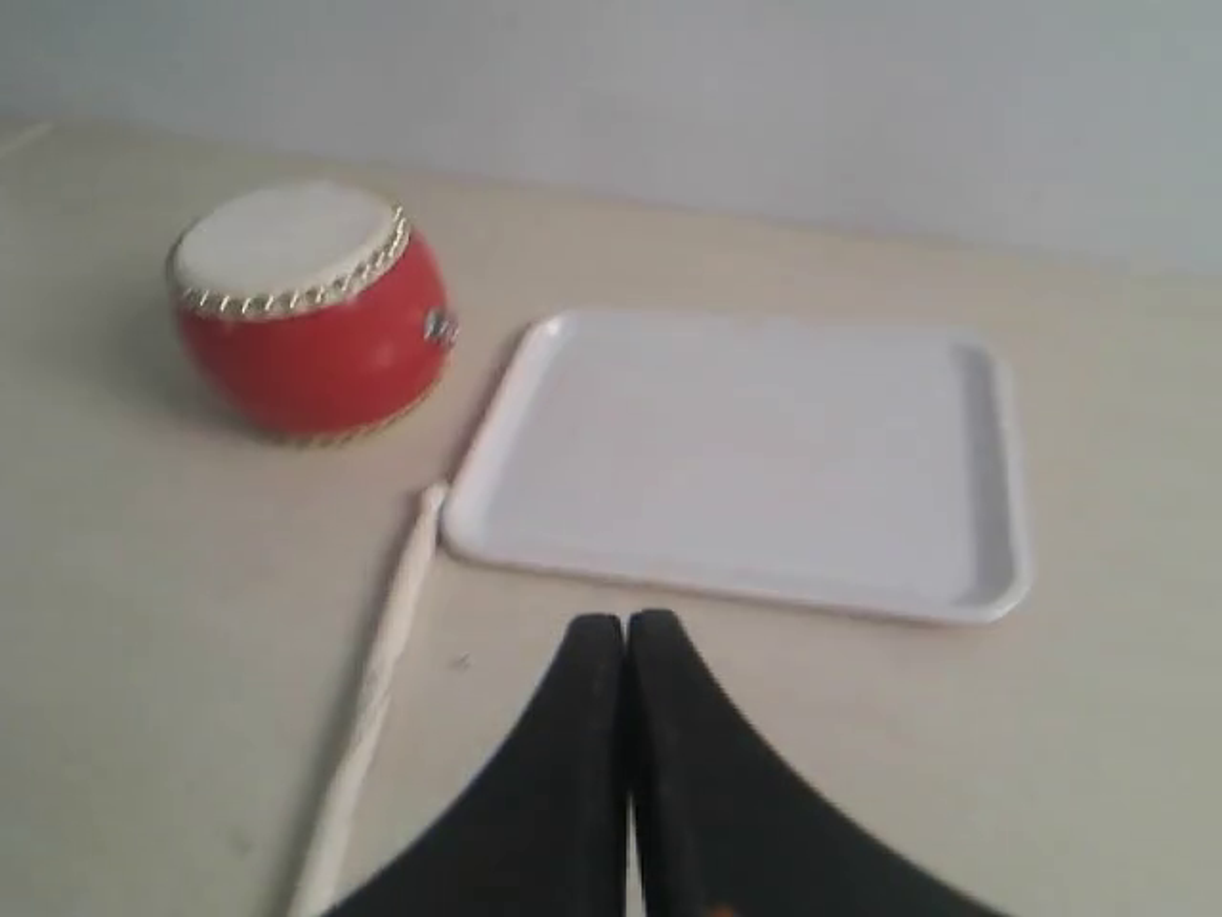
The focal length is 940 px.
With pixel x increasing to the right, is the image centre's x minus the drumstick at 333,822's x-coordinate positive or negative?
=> Positive.
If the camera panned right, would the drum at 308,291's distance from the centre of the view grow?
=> Yes.
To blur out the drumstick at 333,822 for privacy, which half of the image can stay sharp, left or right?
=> Right.
